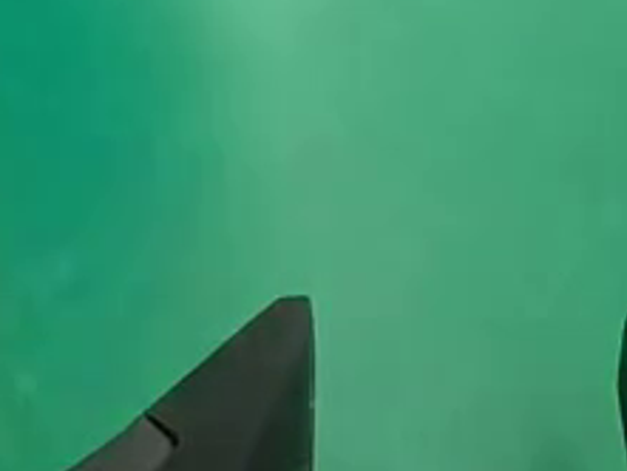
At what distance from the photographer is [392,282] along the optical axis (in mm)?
140

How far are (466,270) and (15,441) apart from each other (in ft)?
0.225

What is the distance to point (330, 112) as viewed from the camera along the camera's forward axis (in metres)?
0.158

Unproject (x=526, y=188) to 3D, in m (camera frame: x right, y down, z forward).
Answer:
(0.035, -0.008, 0.149)

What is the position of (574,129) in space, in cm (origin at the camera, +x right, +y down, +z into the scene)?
(4.5, -1.8, 15.5)

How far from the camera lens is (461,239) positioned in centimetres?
14.4

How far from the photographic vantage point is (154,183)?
15.1 cm

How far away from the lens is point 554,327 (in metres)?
0.135

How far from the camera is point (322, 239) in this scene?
144mm

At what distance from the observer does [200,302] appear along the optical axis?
0.455ft

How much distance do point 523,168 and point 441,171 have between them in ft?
0.045

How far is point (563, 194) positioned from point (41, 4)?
3.99 inches

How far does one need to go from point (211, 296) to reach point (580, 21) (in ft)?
0.285

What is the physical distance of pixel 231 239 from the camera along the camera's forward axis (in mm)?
144

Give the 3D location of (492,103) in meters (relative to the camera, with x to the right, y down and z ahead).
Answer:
(0.032, -0.023, 0.158)

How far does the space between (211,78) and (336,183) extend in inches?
1.23

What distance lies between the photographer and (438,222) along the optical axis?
0.145m
